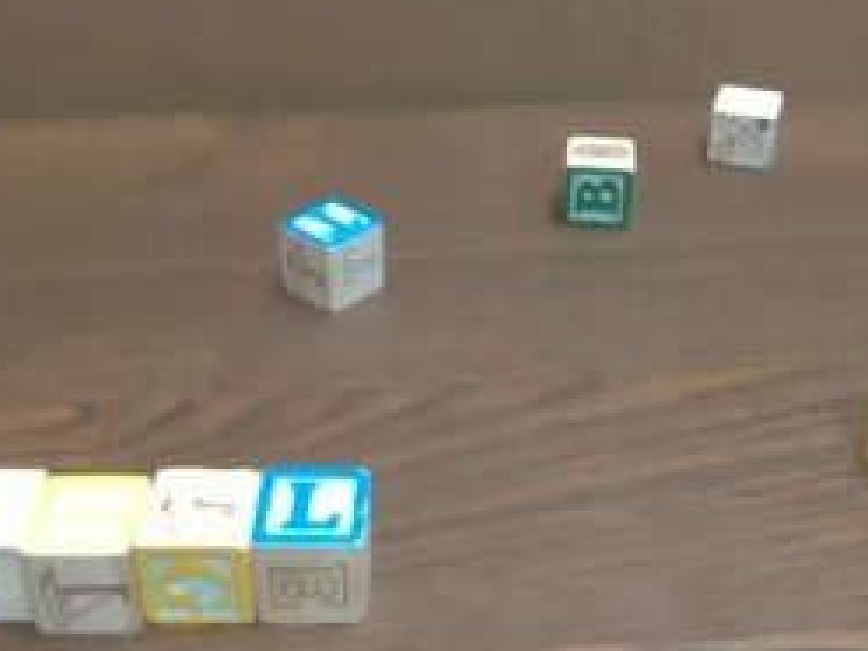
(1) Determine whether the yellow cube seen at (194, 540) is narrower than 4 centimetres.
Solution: Yes
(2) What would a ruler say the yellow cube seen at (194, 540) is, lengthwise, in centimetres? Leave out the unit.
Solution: 4.1
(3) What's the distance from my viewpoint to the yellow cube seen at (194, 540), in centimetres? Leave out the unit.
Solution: 29.5
